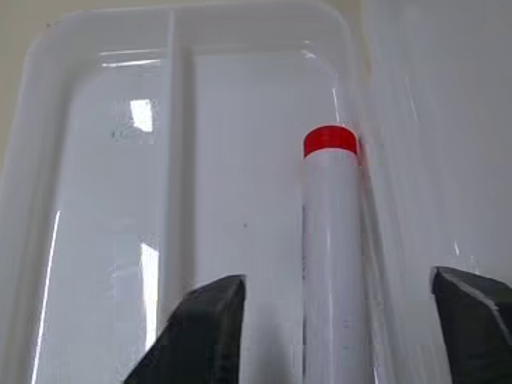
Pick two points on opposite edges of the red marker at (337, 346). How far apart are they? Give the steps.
Physical size: about 1.2 cm
Edge pixels: (304, 346), (367, 346)
Size in pixels = 367 - 304 = 63 px
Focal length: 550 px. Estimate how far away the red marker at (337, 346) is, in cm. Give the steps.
Distance = focal length * physical size / size in pixels = 550 * 1.2 / 63 = 10.5 cm
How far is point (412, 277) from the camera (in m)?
0.13
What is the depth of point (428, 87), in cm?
15.3
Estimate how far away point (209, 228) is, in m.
0.14
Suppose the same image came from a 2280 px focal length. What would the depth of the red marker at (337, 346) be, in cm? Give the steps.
Distance = focal length * physical size / size in pixels = 2280 * 1.2 / 63 = 43.4 cm
